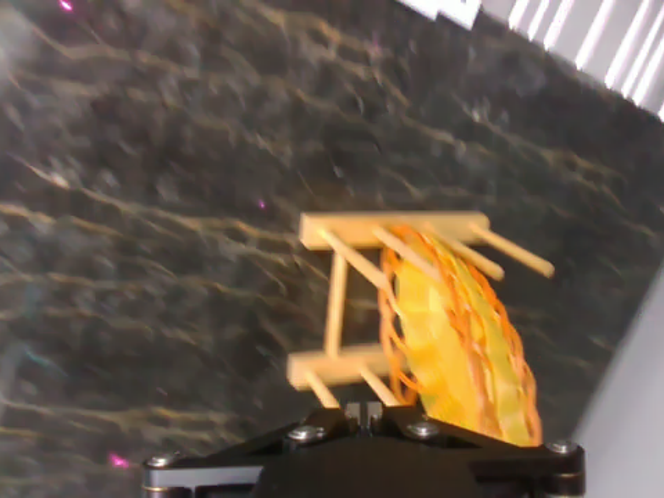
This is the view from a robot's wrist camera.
(1) Could you estimate how far pixel (336,26) is from the camera, in cm? A rough figure will do. Spell it out.
Solution: Forty-two centimetres
(2) Next, the distance between pixel (33,137) and pixel (346,331). Answer in cm. A rough figure will do. Spell it out.
Solution: Twenty-six centimetres
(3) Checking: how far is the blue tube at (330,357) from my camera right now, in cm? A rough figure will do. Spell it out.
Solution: Not in the image
(4) please estimate depth for the dish at (466,343)
Answer in cm. A rough figure will do. Spell it out.
Solution: Thirty-three centimetres
